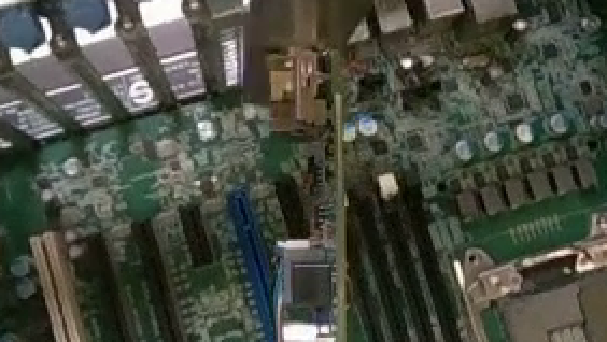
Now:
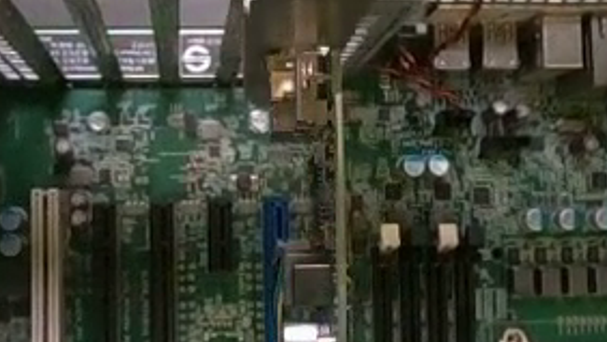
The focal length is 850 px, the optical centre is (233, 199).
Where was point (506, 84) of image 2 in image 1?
[412, 41]
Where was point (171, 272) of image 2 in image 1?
[164, 276]
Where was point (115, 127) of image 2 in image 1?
[87, 168]
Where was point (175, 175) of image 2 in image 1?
[148, 194]
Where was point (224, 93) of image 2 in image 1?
[172, 114]
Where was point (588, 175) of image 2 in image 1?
[504, 99]
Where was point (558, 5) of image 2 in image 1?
out of view
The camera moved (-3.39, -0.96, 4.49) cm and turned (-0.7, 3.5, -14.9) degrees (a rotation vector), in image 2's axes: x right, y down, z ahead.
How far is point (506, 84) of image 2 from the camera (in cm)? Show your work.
In image 1: (412, 41)
Lens distortion: small
With the camera's turn undone = (412, 41) rotated by (0.7, -3.5, 14.9) degrees = (395, 77)
Parallax in x = 395 - 506 = -111 px
Pixels from centre = 395 - 233 = 162 px
Depth = (focal length × move right - pixels from centre × move ahead) / parallax = (850 × (-3.39) - 162 × 4.49) / (-111) = (-2881.5 - 727.38) / (-111) = -3608.88 / (-111) = 32.5 cm
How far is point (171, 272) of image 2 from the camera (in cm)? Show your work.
In image 1: (164, 276)
Lens distortion: small
With the camera's turn undone = (164, 276) rotated by (0.7, -3.5, 14.9) degrees = (96, 239)
Parallax in x = 96 - 171 = -75 px
Pixels from centre = 96 - 233 = -137 px
Depth = (focal length × move right - pixels from centre × move ahead) / parallax = (850 × (-3.39) - (-137) × 4.49) / (-75) = (-2881.5 - (-615.13)) / (-75) = -2266.37 / (-75) = 30.2 cm
